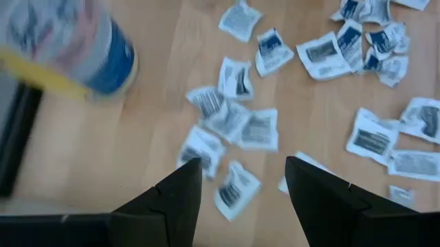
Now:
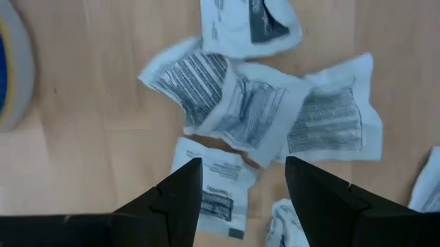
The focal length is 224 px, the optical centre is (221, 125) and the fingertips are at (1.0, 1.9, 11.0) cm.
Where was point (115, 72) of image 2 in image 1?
[173, 91]
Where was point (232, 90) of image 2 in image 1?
[224, 109]
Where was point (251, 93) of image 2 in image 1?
[231, 112]
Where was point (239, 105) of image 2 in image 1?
[225, 116]
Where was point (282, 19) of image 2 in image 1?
[248, 88]
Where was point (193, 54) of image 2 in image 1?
[212, 91]
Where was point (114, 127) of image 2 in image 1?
[163, 115]
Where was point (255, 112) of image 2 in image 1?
[231, 120]
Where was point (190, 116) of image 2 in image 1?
[203, 115]
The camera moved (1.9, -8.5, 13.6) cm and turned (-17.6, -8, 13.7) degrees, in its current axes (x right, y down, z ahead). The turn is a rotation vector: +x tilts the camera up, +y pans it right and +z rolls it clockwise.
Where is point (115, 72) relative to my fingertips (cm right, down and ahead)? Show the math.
Same point in image 1: (173, 91)
Lens distortion: small
Corrected for the turn = (173, 91) rotated by (17.6, 8, -13.7) degrees = (186, 27)
Shift in x = 186 - 115 = 71 px
Pixels from centre = 186 - 221 = -35 px
Depth = (focal length × move right - pixels from centre × move ahead) / shift = (224 × 1.9 - (-35) × 13.6) / 71 = (425.6 - (-476)) / 71 = 901.6 / 71 = 12.7 cm
Right of the camera = (x - centre x) × depth / focal length = (115 - 221) × 12.7 / 224 = -6.0 cm
Down from the camera = (y - centre y) × depth / focal length = (72 - 125) × 12.7 / 224 = -3.0 cm
Offset = (right, down, depth) - fingertips = (-6.0, -3.0, 12.7) - (1.0, 1.9, 11.0) = (-7.0, -4.9, 1.7) cm
If I closed now, would that point be between the fingertips? no
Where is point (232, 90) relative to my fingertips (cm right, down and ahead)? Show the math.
Same point in image 1: (224, 109)
Lens distortion: small
Corrected for the turn = (224, 109) rotated by (17.6, 8, -13.7) degrees = (244, 32)
Shift in y = 32 - 90 = -58 px
Pixels from centre = 32 - 125 = -93 px
Depth = (focal length × move down - pixels from centre × move ahead) / shift = (224 × (-8.5) - (-93) × 13.6) / (-58) = (-1904 - (-1264.8)) / (-58) = -639.2 / (-58) = 11.0 cm
Right of the camera = (x - centre x) × depth / focal length = (232 - 221) × 11.0 / 224 = 0.5 cm
Down from the camera = (y - centre y) × depth / focal length = (90 - 125) × 11.0 / 224 = -1.7 cm
Offset = (right, down, depth) - fingertips = (0.5, -1.7, 11.0) - (1.0, 1.9, 11.0) = (-0.5, -3.6, 0.0) cm
If I closed now, would that point be between the fingertips? no
